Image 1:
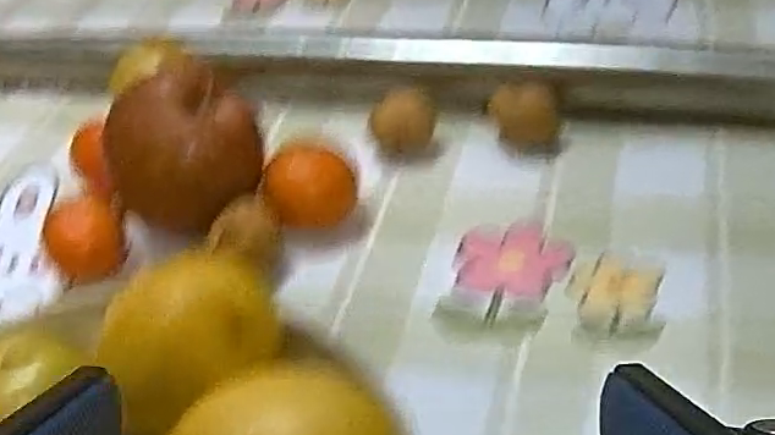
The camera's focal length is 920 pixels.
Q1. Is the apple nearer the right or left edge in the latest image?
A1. Left.

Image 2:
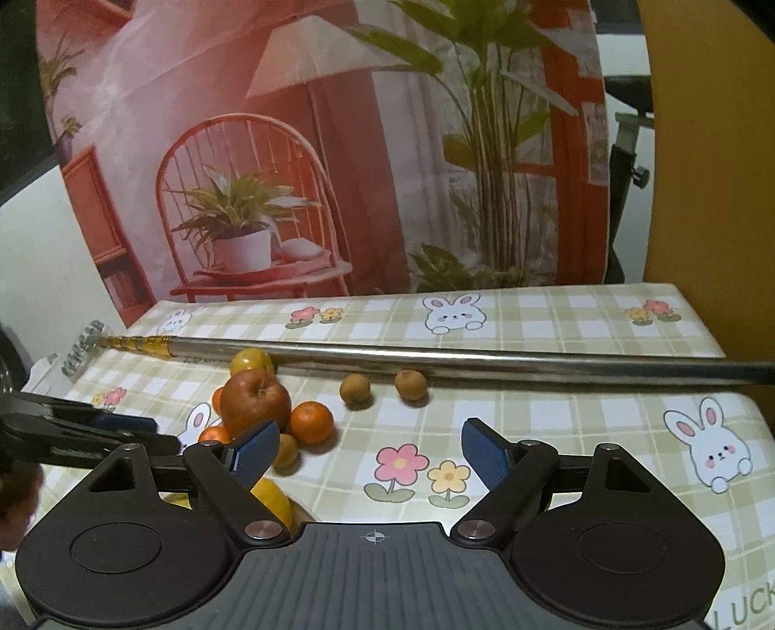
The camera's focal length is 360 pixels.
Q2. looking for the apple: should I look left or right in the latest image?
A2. Left.

